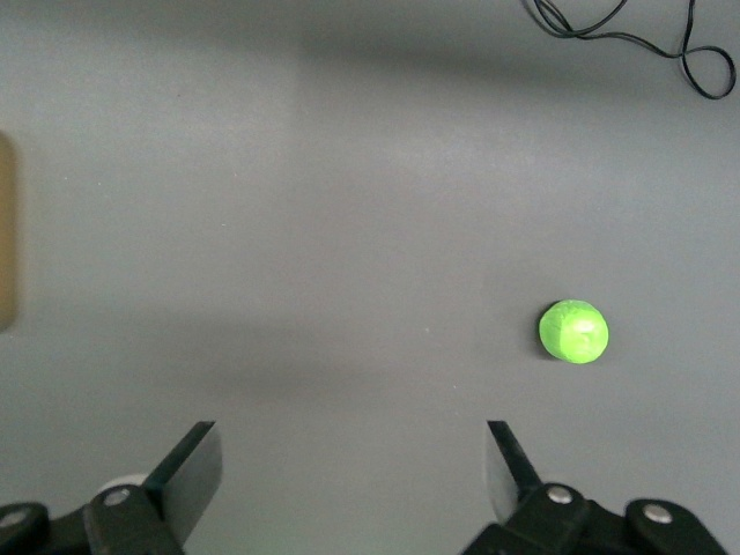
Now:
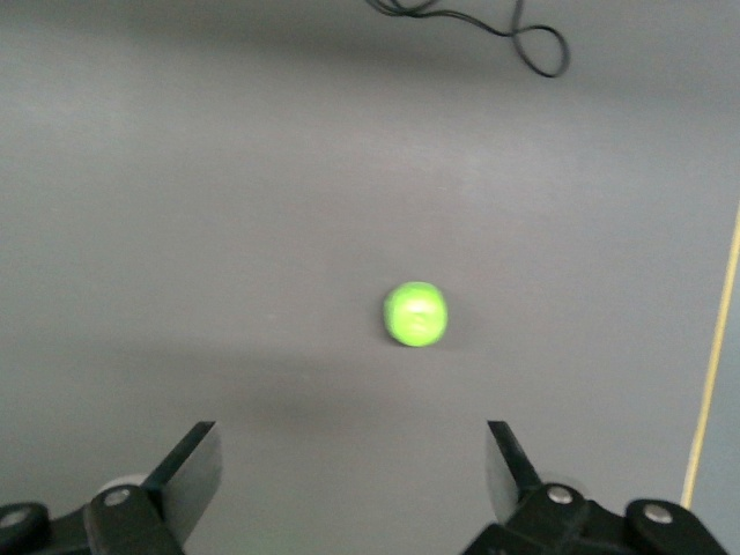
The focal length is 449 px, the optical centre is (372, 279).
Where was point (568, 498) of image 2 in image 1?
on the gripper
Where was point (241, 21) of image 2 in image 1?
[410, 42]
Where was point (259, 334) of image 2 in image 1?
[414, 347]
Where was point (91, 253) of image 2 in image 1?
[255, 267]
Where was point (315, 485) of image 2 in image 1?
[458, 489]
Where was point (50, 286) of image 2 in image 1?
[214, 297]
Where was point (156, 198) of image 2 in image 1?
[320, 214]
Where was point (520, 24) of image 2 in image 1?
[688, 46]
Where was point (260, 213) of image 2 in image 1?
[421, 230]
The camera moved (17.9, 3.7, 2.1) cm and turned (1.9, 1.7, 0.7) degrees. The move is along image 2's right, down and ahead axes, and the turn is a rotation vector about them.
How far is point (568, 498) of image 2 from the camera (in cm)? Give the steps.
Same point in image 1: it moves with the camera, so can't triangulate
Depth ≈ 10.0 cm
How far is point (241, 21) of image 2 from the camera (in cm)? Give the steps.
Same point in image 1: (410, 42)
Lens distortion: small
Corrected for the turn = (410, 42) rotated by (-1.9, -1.7, -0.7) degrees = (393, 61)
Disparity in x = 393 − 241 = 152 px
Pixels from centre = 393 − 372 = 21 px
Depth = (focal length × move right − pixels from centre × move ahead) / disparity = (449 × 17.9 − 21 × 2.1) / 152 = (8037.1 − 44.1) / 152 = 7993 / 152 = 52.6 cm
